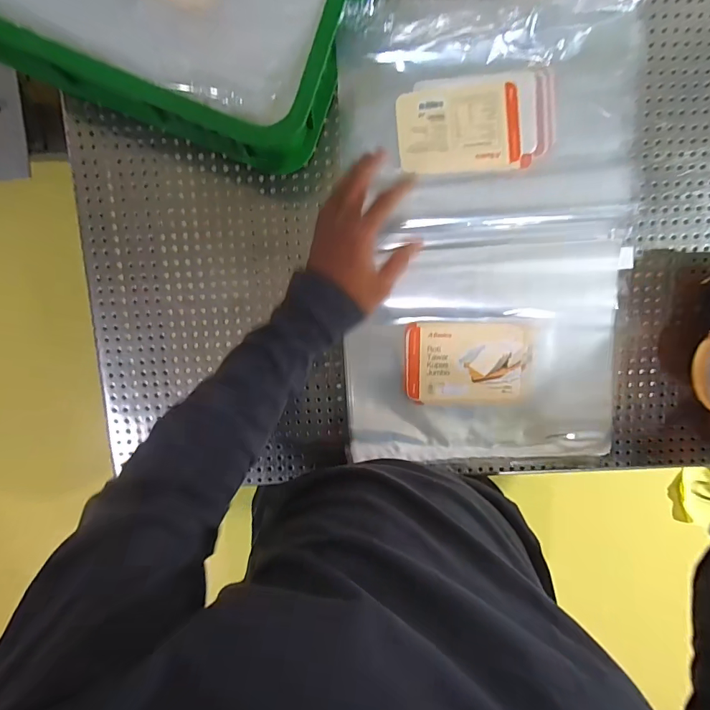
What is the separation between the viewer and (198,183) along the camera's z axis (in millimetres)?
459

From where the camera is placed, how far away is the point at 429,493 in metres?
0.362

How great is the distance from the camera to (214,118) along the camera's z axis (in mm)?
377

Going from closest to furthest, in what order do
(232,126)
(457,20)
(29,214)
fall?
(232,126) → (457,20) → (29,214)

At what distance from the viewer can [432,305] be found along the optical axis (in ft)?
1.508

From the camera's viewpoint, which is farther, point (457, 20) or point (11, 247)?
point (11, 247)

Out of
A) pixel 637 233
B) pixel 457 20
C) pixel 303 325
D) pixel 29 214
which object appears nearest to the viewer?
pixel 303 325

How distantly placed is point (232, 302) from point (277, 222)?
106 millimetres

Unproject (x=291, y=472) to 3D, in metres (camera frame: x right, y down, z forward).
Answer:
(-0.079, 0.148, 0.497)

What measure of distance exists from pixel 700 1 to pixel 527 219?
0.934ft

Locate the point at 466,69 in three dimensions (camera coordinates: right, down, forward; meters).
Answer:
(0.118, -0.300, 0.444)

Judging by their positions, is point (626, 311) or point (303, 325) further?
point (626, 311)

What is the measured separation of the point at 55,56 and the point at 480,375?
52.5 centimetres

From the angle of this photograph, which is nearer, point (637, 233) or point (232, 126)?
point (232, 126)

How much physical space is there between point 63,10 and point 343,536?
0.504 m

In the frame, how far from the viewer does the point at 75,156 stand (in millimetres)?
444

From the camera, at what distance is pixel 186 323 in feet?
1.579

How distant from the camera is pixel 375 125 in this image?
17.96 inches

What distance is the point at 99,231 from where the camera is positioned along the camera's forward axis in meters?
0.465

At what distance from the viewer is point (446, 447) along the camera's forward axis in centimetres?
48.6

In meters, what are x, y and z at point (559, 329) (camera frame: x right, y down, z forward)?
(0.231, -0.027, 0.461)

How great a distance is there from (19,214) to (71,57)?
4.479 feet

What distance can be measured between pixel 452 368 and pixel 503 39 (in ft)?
1.130
